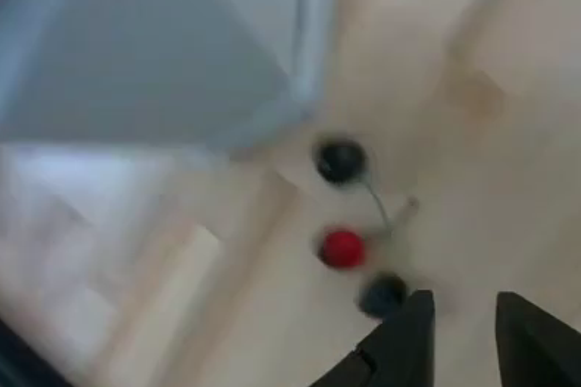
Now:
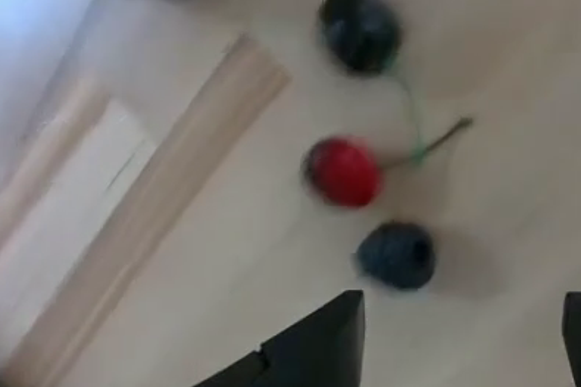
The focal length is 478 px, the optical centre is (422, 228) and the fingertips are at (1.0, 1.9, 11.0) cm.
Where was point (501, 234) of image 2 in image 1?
[449, 273]
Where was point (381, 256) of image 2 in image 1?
[373, 299]
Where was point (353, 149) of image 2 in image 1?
[346, 230]
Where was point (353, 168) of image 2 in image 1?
[348, 242]
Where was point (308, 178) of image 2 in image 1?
[320, 254]
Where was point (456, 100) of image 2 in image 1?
[408, 191]
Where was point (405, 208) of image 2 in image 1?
[384, 264]
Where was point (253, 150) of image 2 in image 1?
[286, 241]
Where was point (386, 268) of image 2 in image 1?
[377, 307]
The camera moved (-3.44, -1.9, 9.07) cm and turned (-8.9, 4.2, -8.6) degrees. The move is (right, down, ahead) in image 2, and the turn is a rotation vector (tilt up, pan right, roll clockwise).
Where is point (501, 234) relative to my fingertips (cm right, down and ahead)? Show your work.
Match in image 1: (449, 273)
Lens distortion: small
With the camera's turn undone = (449, 273) rotated by (8.9, -4.2, 8.6) degrees = (413, 200)
Shift in x = 413 - 501 = -88 px
Pixels from centre = 413 - 422 = -9 px
Depth = (focal length * move right - pixels from centre * move ahead) / shift = (478 * (-3.44) - (-9) * 9.07) / (-88) = (-1644.32 - (-81.63)) / (-88) = -1562.69 / (-88) = 17.8 cm
Right of the camera = (x - centre x) * depth / focal length = (501 - 422) * 17.8 / 478 = 2.9 cm
Down from the camera = (y - centre y) * depth / focal length = (234 - 228) * 17.8 / 478 = 0.2 cm
Offset = (right, down, depth) - fingertips = (2.9, 0.2, 17.8) - (1.0, 1.9, 11.0) = (1.9, -1.7, 6.8) cm
Between the fingers? no
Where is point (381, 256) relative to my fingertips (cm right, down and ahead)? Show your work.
Match in image 1: (373, 299)
Lens distortion: small
With the camera's turn undone = (373, 299) rotated by (8.9, -4.2, 8.6) degrees = (333, 214)
Shift in x = 333 - 381 = -48 px
Pixels from centre = 333 - 422 = -89 px
Depth = (focal length * move right - pixels from centre * move ahead) / shift = (478 * (-3.44) - (-89) * 9.07) / (-48) = (-1644.32 - (-807.23)) / (-48) = -837.09 / (-48) = 17.4 cm
Right of the camera = (x - centre x) * depth / focal length = (381 - 422) * 17.4 / 478 = -1.5 cm
Down from the camera = (y - centre y) * depth / focal length = (256 - 228) * 17.4 / 478 = 1.0 cm
Offset = (right, down, depth) - fingertips = (-1.5, 1.0, 17.4) - (1.0, 1.9, 11.0) = (-2.5, -0.9, 6.4) cm
Between the fingers? no
